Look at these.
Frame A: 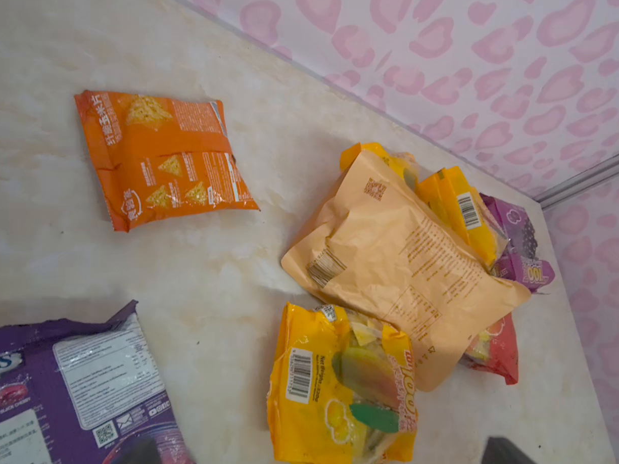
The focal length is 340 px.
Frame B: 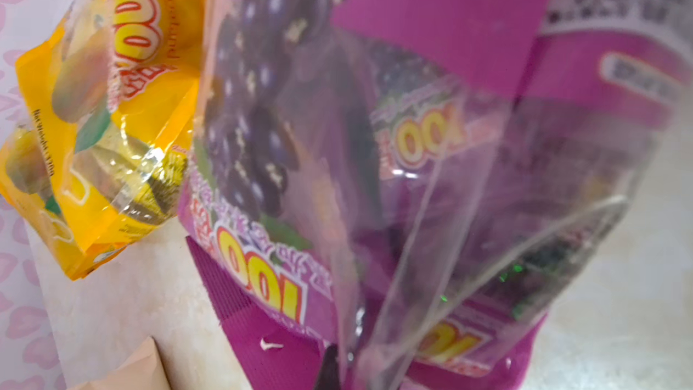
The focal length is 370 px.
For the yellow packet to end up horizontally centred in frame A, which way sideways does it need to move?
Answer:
Left
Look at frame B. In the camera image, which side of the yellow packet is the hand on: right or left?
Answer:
Right
